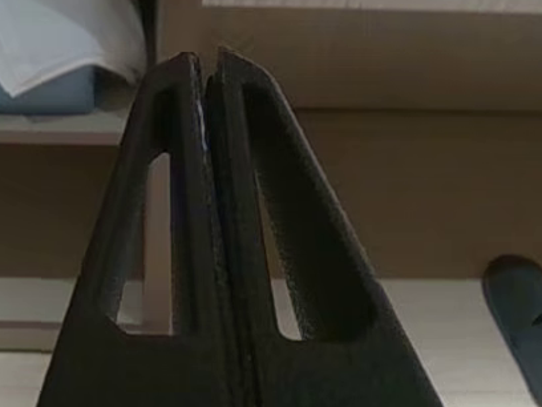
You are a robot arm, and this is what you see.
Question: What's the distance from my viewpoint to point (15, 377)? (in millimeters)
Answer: 1175

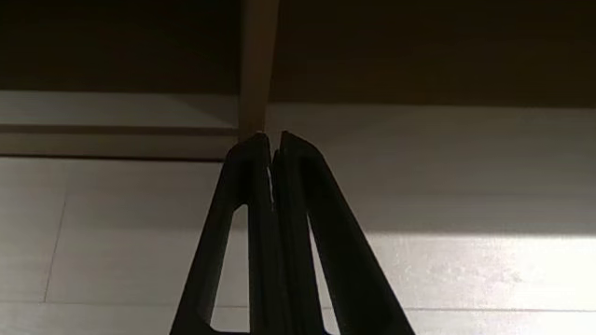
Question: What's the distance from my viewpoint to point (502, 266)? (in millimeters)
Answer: 884

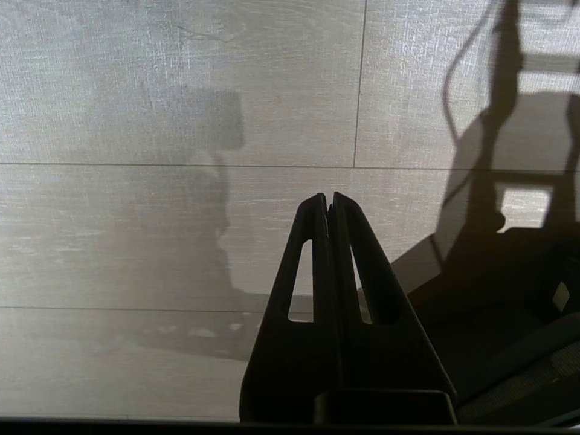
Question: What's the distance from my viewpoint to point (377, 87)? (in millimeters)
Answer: 396

